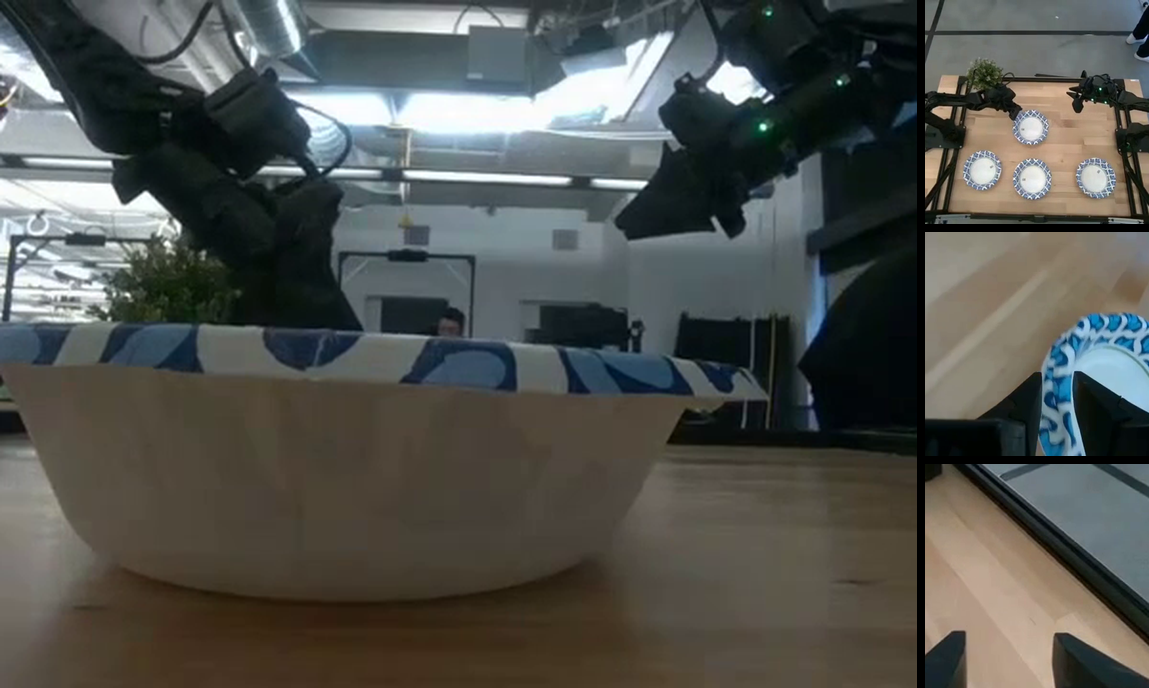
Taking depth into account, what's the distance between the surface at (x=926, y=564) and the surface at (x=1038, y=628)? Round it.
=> 15cm
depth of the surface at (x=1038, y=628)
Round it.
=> 36cm
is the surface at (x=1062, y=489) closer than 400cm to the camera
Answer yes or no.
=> Yes
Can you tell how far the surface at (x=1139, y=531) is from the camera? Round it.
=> 188cm
